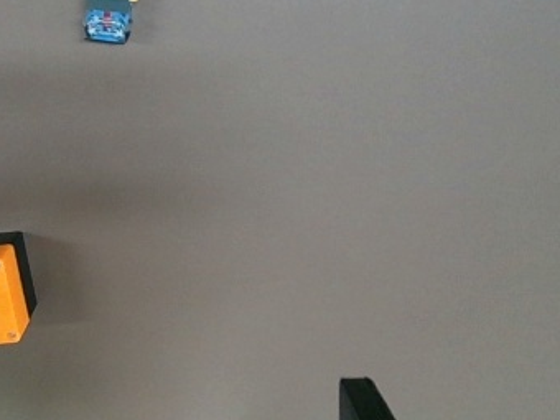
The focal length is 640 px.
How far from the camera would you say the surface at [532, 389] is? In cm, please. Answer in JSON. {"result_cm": 67.9}
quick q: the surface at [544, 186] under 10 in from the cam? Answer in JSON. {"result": false}
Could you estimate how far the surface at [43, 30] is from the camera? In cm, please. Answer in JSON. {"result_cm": 50.3}
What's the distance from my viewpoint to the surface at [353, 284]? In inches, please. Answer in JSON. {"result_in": 24.3}
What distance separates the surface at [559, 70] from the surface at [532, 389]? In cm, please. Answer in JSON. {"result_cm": 31.6}
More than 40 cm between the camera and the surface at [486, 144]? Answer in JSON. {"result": true}
